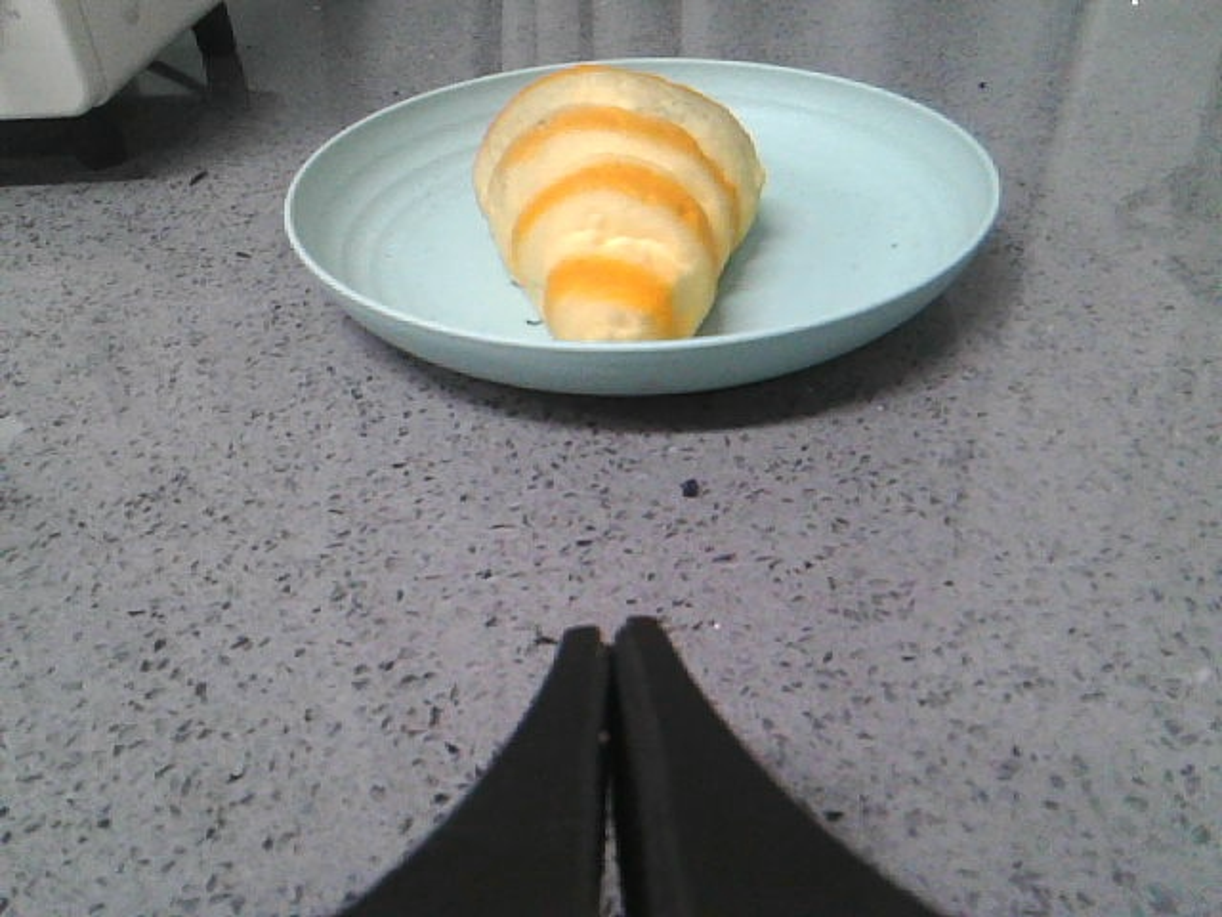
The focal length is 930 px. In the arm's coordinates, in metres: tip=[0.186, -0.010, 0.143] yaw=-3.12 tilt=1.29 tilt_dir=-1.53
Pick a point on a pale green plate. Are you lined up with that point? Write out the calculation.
Pale green plate: pixel (858, 211)
Going straight down, the gripper lands at: (642, 852)
Gap right in the picture ≈ 0.078 m
Gap up in the picture ≈ 0.204 m
Picture right, in the arm's axes = (cos(yaw), sin(yaw)) = (cos(-3.12), sin(-3.12)) = (-1.000, -0.022)
Picture up, in the arm's axes = (-sin(yaw), cos(yaw)) = (0.022, -1.000)
Move = gap right * picture right + gap up * picture up = 0.078 * (-1.000, -0.022) + 0.204 * (0.022, -1.000) = (-0.074, -0.206) m
New position = tip + move = (0.186, -0.010) + (-0.074, -0.206) = (0.112, -0.216) m
Length of the move = sqrt((-0.074)^2 + (-0.206)^2) = 0.219 m
Lined up (within 0.02 m)? 0.219 >= 0.02, so no
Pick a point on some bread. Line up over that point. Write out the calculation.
Bread: pixel (613, 199)
Going straight down, the gripper lands at: (642, 852)
Gap right in the picture ≈ 0.002 m
Gap up in the picture ≈ 0.145 m
Picture right, in the arm's axes = (cos(yaw), sin(yaw)) = (cos(-3.12), sin(-3.12)) = (-1.000, -0.022)
Picture up, in the arm's axes = (-sin(yaw), cos(yaw)) = (0.022, -1.000)
Move = gap right * picture right + gap up * picture up = 0.002 * (-1.000, -0.022) + 0.145 * (0.022, -1.000) = (0.001, -0.145) m
New position = tip + move = (0.186, -0.010) + (0.001, -0.145) = (0.187, -0.155) m
Length of the move = sqrt(0.001^2 + (-0.145)^2) = 0.145 m
Lined up to begin with (within 0.02 m)? 0.145 >= 0.02, so no
